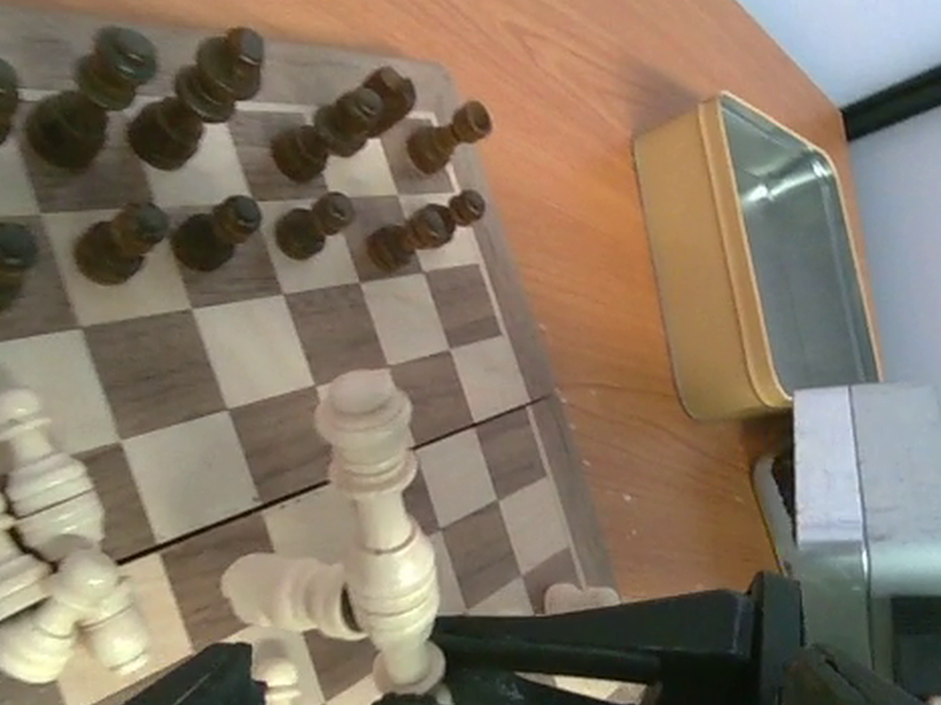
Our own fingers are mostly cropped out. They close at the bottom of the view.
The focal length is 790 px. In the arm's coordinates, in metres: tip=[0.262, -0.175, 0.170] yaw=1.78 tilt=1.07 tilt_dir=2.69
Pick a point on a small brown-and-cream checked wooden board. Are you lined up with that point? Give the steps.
Small brown-and-cream checked wooden board: pixel (180, 379)
Spot straight below the gripper: (92, 684)
Gap right in the image ~ 0.010 m
Gap up in the image ~ 0.078 m
Image right, in the arm's axes = (cos(yaw), sin(yaw)) = (cos(1.78), sin(1.78)) = (-0.208, 0.978)
Image up, in the arm's axes = (-sin(yaw), cos(yaw)) = (-0.978, -0.208)
Move = gap right * image right + gap up * image up = 0.010 * (-0.208, 0.978) + 0.078 * (-0.978, -0.208) = (-0.078, -0.006) m
Target = tip + move = (0.262, -0.175) + (-0.078, -0.006) = (0.184, -0.181) m
Length of the move = sqrt((-0.078)**2 + (-0.006)**2) = 0.078 m
Lined up (within 0.02 m)? 0.078 >= 0.02, so no
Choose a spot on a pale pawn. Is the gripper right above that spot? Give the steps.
Pale pawn: pixel (31, 647)
Spot straight below the gripper: (92, 684)
Gap right in the image ~ -0.019 m
Gap up in the image ~ 0.007 m
Image right, in the arm's axes = (cos(yaw), sin(yaw)) = (cos(1.78), sin(1.78)) = (-0.208, 0.978)
Image up, in the arm's axes = (-sin(yaw), cos(yaw)) = (-0.978, -0.208)
Move = gap right * image right + gap up * image up = -0.019 * (-0.208, 0.978) + 0.007 * (-0.978, -0.208) = (-0.003, -0.020) m
Target = tip + move = (0.262, -0.175) + (-0.003, -0.020) = (0.259, -0.195) m
Length of the move = sqrt((-0.003)**2 + (-0.020)**2) = 0.02022 m
Lined up (within 0.02 m)? 0.02022 >= 0.02, so no
